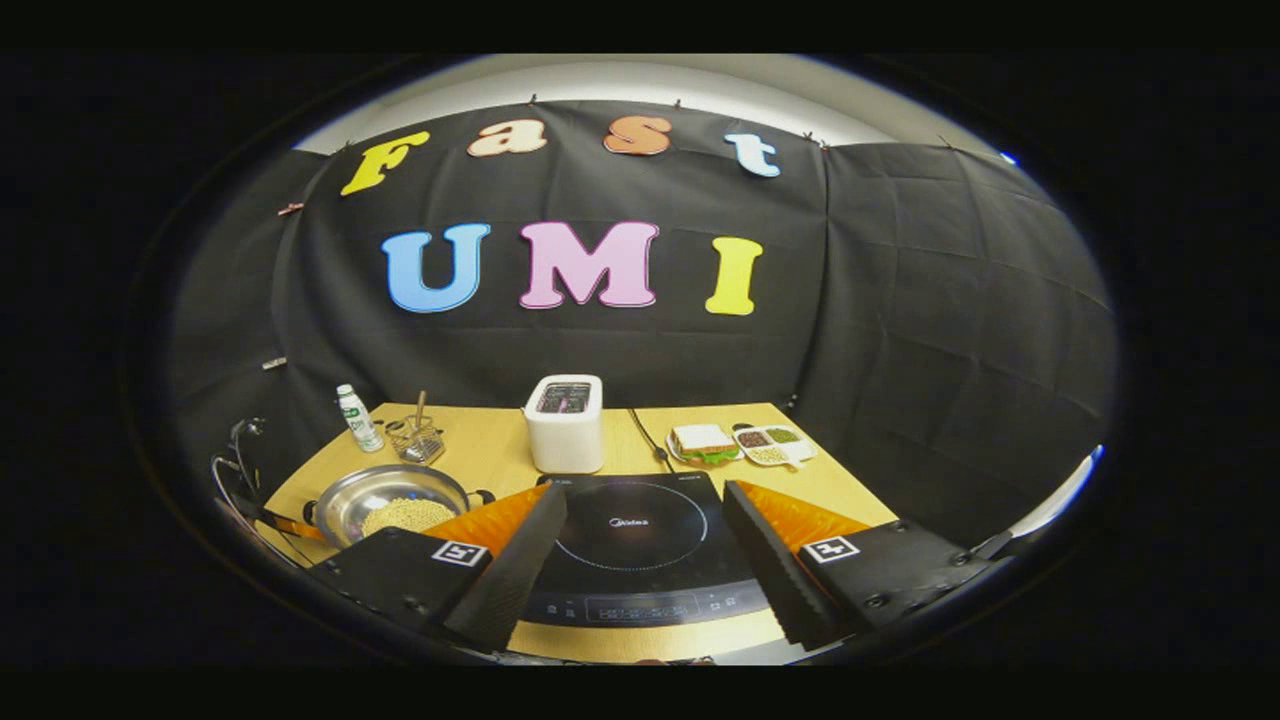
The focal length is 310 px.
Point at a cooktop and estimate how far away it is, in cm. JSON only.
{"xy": [630, 540], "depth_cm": 32.4}
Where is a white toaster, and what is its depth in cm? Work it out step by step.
Location: (565, 424)
Endpoints: (527, 425), (603, 423)
Apparent span = sqrt((603 - 527)^2 + (425 - 423)^2) = 76 px
Physical span: about 12.0 cm
Distance = focal length * physical span / apparent span = 310 * 12.0 / 76 = 48.9 cm
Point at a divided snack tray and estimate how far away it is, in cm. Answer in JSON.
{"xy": [776, 443], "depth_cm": 58.1}
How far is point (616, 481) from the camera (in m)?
0.448
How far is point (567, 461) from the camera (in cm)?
48.1
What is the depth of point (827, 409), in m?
0.885
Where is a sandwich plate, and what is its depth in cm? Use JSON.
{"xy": [706, 443], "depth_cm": 54.7}
